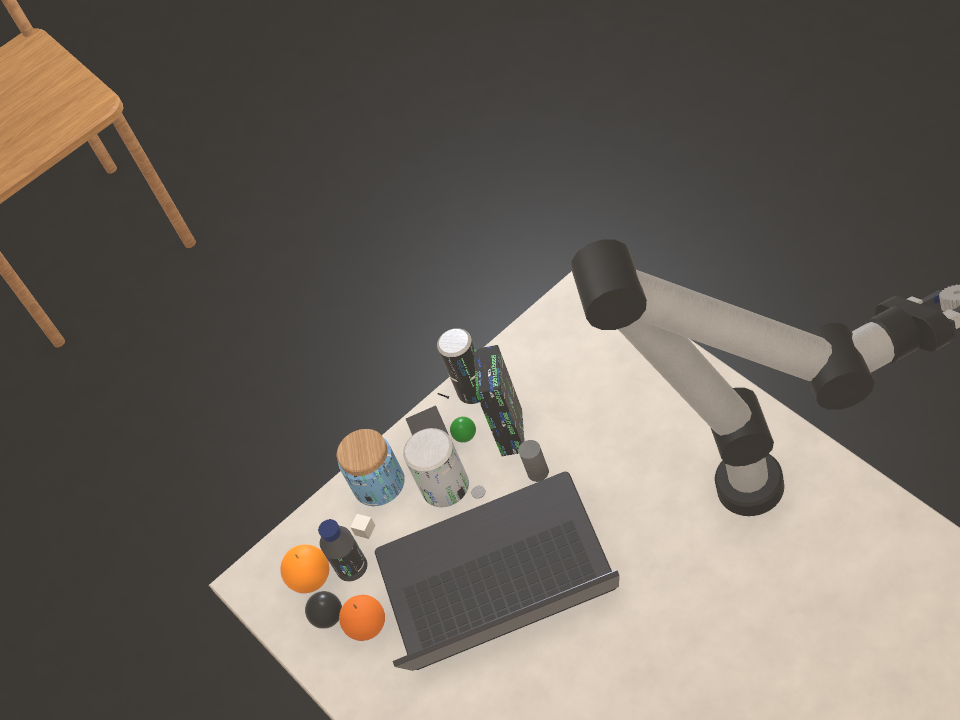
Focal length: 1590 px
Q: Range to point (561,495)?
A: 2.32 meters
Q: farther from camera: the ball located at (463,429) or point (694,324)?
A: The ball located at (463,429)
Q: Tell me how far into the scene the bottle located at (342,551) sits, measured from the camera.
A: 2.27 meters
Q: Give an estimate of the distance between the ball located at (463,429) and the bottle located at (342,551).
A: 0.27 meters
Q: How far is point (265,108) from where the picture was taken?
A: 3.97 meters
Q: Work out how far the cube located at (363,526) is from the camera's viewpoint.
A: 2.36 meters
